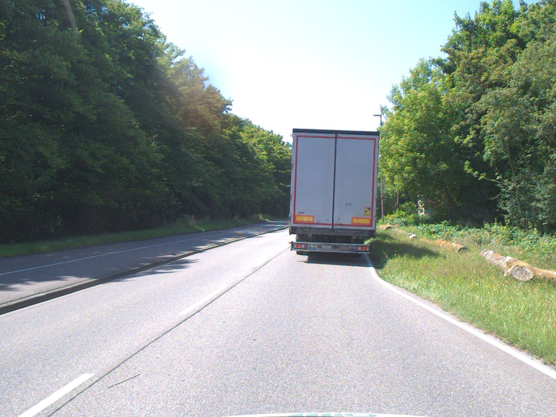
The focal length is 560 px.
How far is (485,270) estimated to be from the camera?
12.5 metres

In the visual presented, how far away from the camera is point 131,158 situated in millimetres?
32265

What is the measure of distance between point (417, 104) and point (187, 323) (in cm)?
2952

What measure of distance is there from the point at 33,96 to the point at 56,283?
15491 millimetres

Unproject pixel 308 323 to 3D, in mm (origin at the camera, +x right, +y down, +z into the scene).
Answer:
(414, 1477, 7571)

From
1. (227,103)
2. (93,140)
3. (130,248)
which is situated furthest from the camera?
(227,103)

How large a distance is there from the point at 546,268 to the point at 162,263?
10893 mm

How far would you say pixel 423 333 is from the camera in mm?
6855

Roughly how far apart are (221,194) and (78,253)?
35.2 meters

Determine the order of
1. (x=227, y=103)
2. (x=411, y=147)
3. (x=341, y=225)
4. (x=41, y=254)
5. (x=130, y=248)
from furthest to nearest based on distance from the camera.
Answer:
1. (x=227, y=103)
2. (x=411, y=147)
3. (x=130, y=248)
4. (x=41, y=254)
5. (x=341, y=225)

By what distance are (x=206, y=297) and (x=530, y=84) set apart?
711 inches

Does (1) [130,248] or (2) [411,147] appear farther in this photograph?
(2) [411,147]

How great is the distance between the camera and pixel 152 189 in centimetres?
3939

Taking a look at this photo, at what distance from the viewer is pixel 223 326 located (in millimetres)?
7351

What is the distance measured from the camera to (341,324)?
7535mm

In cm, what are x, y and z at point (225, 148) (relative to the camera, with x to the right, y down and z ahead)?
(-515, -561, 5534)

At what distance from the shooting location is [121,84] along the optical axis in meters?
33.6

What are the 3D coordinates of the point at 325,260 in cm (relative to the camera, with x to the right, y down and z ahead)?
(140, 146, 1652)

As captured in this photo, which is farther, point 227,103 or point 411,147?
point 227,103

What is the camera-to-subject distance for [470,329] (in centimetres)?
712

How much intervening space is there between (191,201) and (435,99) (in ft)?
80.6

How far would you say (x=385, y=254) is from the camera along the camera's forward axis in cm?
1763

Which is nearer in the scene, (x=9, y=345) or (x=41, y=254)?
(x=9, y=345)
